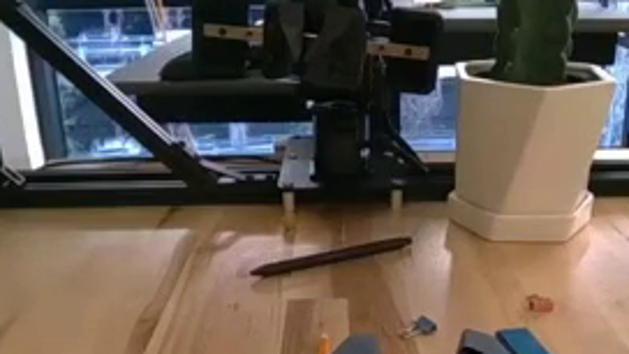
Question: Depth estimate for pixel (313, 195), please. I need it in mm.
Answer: 767 millimetres.

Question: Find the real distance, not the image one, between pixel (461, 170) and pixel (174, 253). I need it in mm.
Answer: 265 millimetres.

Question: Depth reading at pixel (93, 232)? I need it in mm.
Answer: 706 millimetres.

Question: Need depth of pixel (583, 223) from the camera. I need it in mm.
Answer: 684 millimetres.

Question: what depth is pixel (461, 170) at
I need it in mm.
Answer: 683 millimetres.

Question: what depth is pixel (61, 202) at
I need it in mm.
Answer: 771 millimetres.

